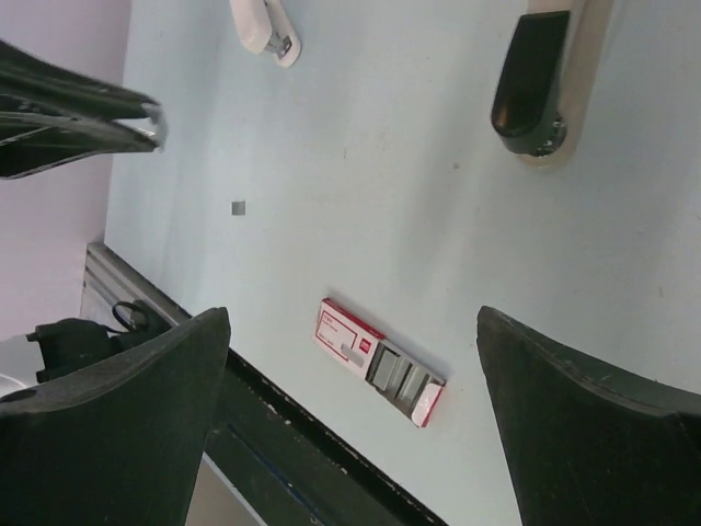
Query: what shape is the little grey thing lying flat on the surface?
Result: it looks like a small square.
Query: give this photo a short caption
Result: gripper view over a pale tabletop
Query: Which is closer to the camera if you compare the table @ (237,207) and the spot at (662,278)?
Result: spot at (662,278)
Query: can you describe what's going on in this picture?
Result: a gripper's dark fingers frame a pale tabletop with a small red and white box lying on it. there's a tiny grey square on the surface too, and parts of other robot-like hardware reach in from the top and left. a pinkish wall and a dark table edge show on the left side.
